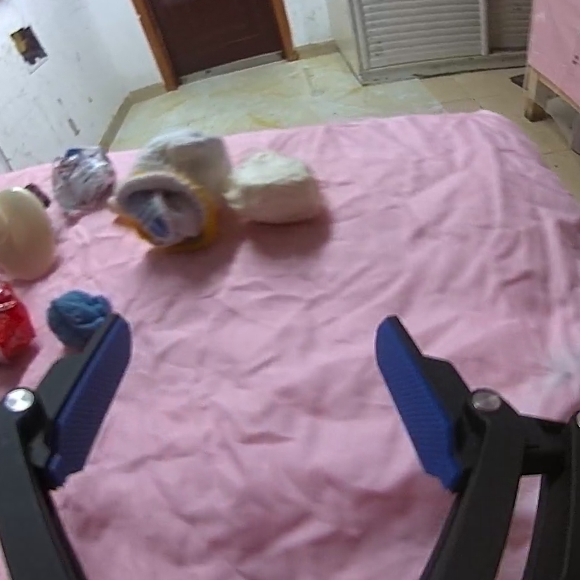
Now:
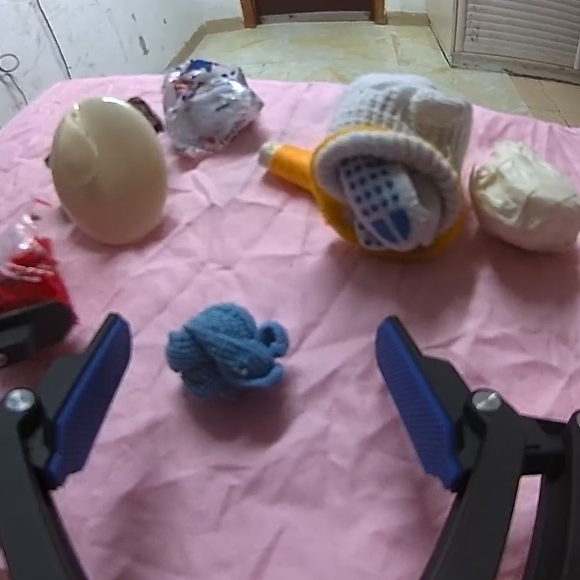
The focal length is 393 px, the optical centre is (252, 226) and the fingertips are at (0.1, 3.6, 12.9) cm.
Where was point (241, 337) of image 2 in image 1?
[76, 301]
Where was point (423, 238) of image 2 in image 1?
[185, 231]
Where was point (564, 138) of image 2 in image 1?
[341, 132]
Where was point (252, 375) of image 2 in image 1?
[84, 321]
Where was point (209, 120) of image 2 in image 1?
[80, 189]
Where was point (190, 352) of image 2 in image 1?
[54, 315]
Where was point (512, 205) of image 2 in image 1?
[239, 195]
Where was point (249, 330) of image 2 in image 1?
[83, 298]
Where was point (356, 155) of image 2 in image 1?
[133, 192]
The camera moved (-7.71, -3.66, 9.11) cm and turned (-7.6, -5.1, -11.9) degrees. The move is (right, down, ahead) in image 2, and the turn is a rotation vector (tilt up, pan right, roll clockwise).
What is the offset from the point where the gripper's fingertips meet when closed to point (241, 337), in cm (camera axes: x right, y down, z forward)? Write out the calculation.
In image 1: (76, 301)
Lens distortion: too large to triangulate
Depth by eye ~ 11.5 cm
Right of the camera ~ -0.3 cm
Down from the camera ~ 3.4 cm
From the fingertips = (right, down, depth) - fingertips = (-0.3, 3.4, 11.5) - (0.1, 3.6, 12.9) = (-0.4, -0.2, -1.4) cm
Would the fingertips close on that exact spot? yes
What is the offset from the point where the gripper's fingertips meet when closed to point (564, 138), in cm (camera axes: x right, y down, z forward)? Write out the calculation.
In image 1: (341, 132)
Lens distortion: too large to triangulate
Depth by eye ~ 17.3 cm
Right of the camera ~ 18.5 cm
Down from the camera ~ -5.2 cm
From the fingertips = (right, down, depth) - fingertips = (18.5, -5.2, 17.3) - (0.1, 3.6, 12.9) = (18.4, -8.8, 4.4) cm
Would the fingertips close on that exact spot? no
